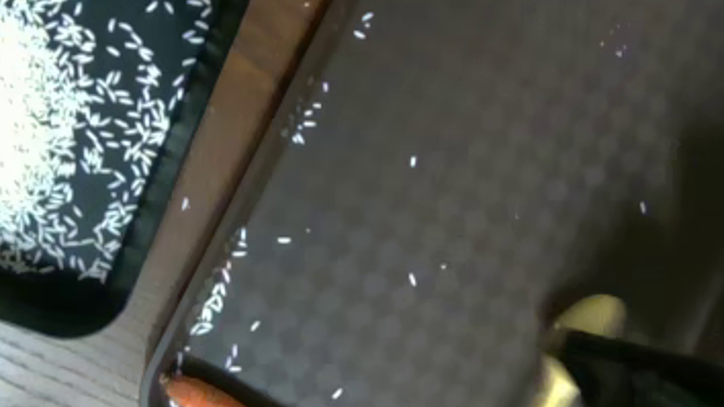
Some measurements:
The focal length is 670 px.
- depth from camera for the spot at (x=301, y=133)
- about 32.8 cm
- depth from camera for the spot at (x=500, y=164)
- about 36.5 cm
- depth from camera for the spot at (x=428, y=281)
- about 35.8 cm
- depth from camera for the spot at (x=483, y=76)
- about 35.7 cm
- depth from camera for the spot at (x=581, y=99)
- about 37.8 cm
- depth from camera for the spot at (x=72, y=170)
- about 29.4 cm
